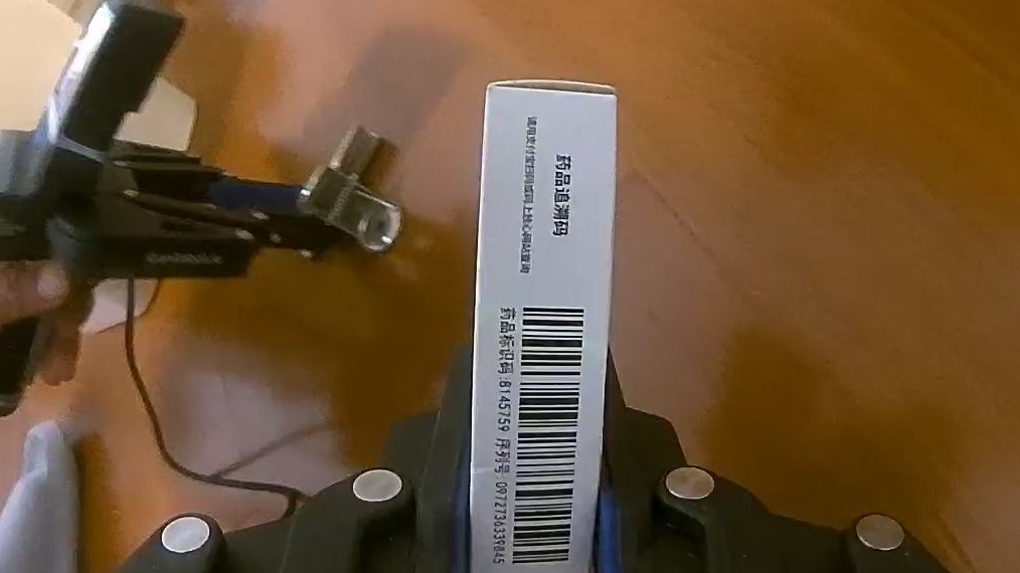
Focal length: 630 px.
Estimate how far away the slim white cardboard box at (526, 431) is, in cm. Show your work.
Actual size: about 1.8 cm
Edges: (472, 429), (601, 436)
Apparent size = sqrt((601 - 472)^2 + (436 - 429)^2) = 129 px
Distance from the camera = focal length * actual size / apparent size = 630 * 1.8 / 129 = 8.8 cm
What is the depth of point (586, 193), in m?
0.084
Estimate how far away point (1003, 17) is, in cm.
16.7
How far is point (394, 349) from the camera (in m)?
0.264
